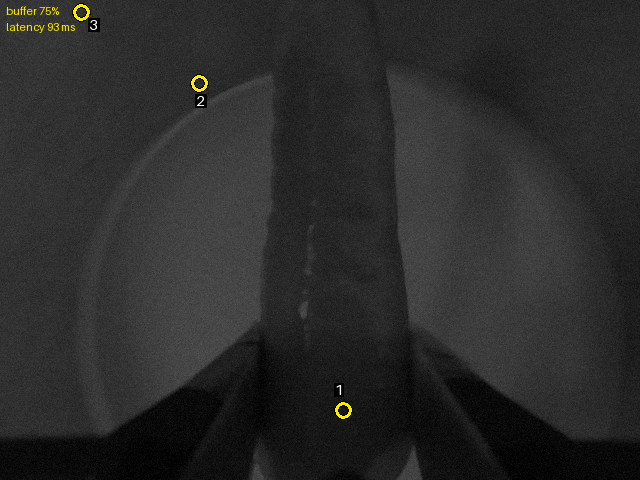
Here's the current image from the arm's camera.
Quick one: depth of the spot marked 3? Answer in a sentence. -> I'd say 296 millimetres.
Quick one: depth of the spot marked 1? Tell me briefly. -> Roughly 106 millimetres.
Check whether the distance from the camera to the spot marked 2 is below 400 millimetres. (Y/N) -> Y
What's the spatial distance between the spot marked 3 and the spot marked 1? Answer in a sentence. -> It comes to 285 millimetres.
